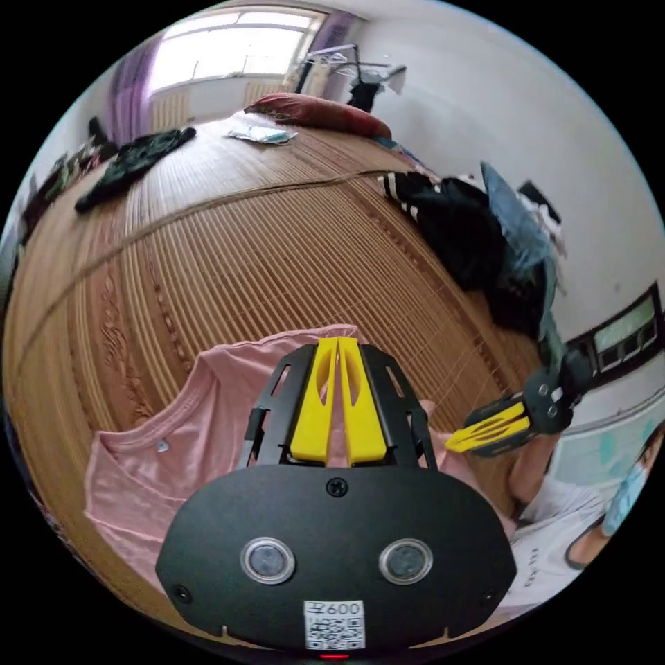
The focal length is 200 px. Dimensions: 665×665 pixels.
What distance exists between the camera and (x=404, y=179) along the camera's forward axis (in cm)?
57.3
